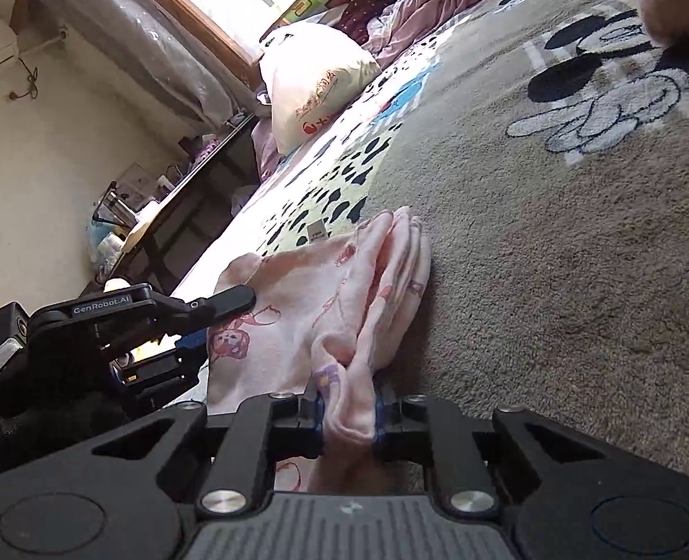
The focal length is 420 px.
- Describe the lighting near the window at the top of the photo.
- Bright, overexposed daylight
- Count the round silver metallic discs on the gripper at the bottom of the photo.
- Two
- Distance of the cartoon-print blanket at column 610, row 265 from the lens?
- 5 inches
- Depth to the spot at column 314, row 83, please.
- 41 inches
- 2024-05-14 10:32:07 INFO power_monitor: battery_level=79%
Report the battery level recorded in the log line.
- The battery level recorded is 79%.
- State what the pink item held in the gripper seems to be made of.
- It seems to be made of soft fabric.
